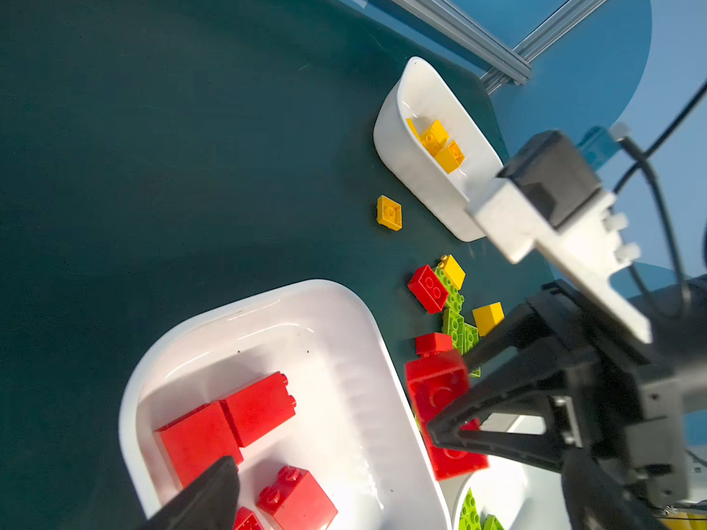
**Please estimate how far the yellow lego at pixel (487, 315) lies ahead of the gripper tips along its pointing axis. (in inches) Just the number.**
13.0

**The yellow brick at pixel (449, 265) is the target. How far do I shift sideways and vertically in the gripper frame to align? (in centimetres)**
7.0 to the right, 9.7 down

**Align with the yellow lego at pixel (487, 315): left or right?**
right

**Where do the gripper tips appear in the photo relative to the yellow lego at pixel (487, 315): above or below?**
below

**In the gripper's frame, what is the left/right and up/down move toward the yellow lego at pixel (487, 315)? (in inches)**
5.1 to the right, 6.7 down

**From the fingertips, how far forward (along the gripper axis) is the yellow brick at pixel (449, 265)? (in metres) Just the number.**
0.334

